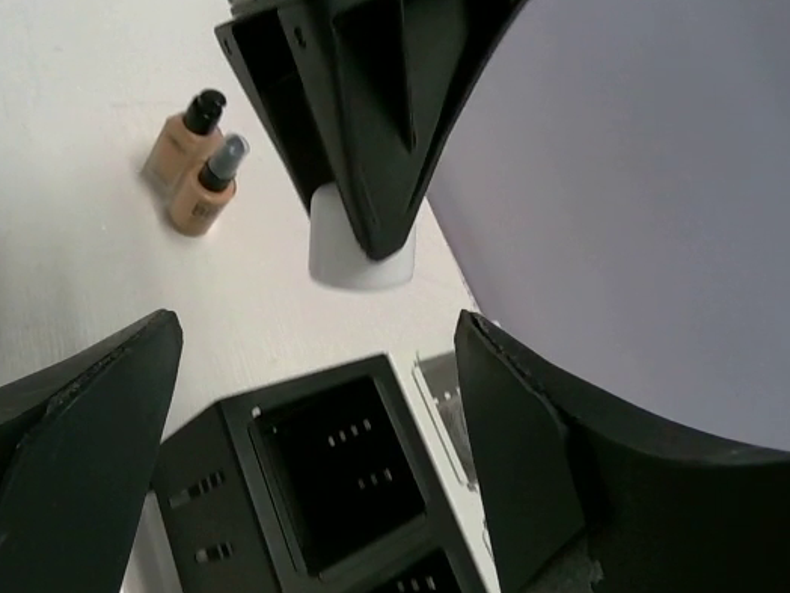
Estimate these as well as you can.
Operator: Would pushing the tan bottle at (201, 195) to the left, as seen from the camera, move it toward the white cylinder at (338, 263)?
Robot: no
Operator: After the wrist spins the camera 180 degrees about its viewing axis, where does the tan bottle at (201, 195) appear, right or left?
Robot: right
